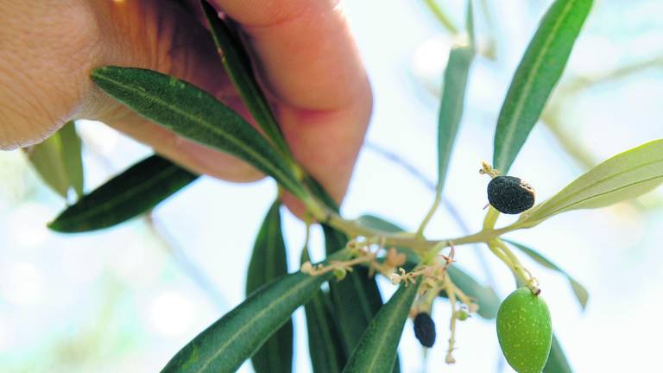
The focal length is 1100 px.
Operator: Distance of the surface at [116, 187] from the lens, in centimeters? Digits only.
Robot: 28.5
Operator: In this picture, how far from the camera is the narrow pointed leaf at [193, 116], in centimeters? Digits only.
Robot: 23.2
Operator: Which is closer to the camera if you compare the surface at [539, 50] and the surface at [116, 199]?
Robot: surface at [539, 50]
Operator: How far away from the viewer does the surface at [328, 55] sit, in centimeters? Digits only.
Robot: 24.3
